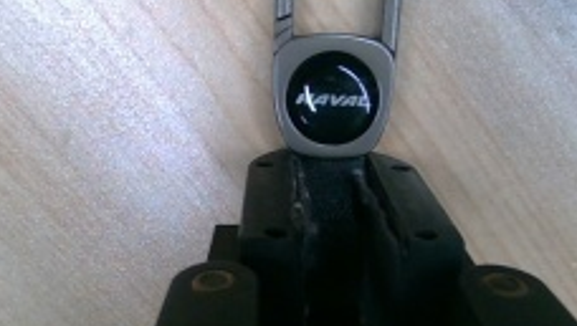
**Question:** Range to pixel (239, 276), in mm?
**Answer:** 72

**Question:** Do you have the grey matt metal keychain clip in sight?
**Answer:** Yes

